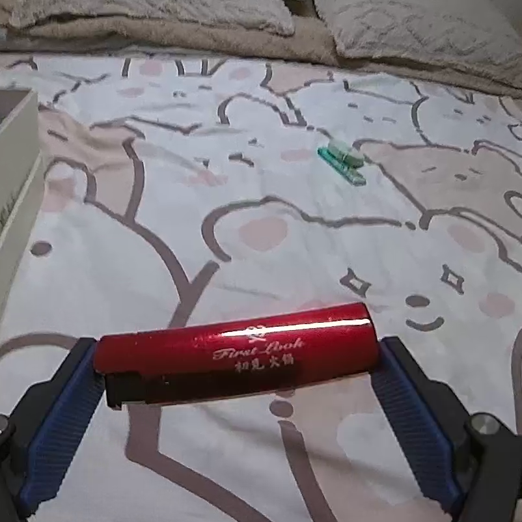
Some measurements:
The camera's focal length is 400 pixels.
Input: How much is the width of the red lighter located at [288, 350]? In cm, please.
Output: 2.0 cm
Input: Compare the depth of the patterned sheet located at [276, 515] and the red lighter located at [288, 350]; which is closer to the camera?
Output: the red lighter
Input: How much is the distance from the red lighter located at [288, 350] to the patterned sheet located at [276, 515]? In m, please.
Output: 0.126 m
